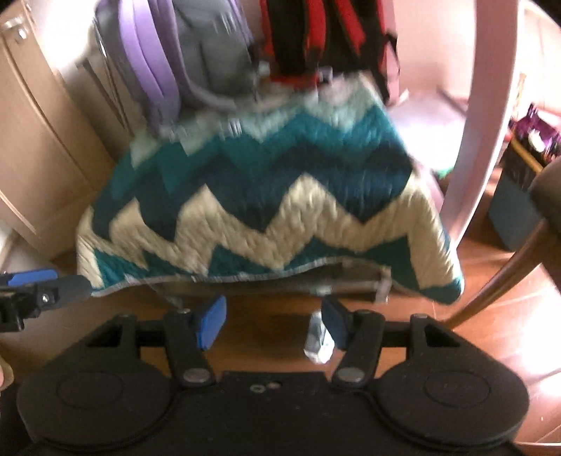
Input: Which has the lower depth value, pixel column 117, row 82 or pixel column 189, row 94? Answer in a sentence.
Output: I'd say pixel column 189, row 94.
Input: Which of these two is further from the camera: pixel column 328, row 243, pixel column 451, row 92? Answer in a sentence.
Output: That's pixel column 451, row 92.
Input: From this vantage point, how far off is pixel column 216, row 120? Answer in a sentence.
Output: Its depth is about 520mm.
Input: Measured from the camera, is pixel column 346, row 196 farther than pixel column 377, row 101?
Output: No.
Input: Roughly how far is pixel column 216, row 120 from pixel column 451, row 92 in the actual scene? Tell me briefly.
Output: Estimated: 709mm.
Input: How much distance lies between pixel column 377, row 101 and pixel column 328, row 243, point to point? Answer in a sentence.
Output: That's roughly 318mm.
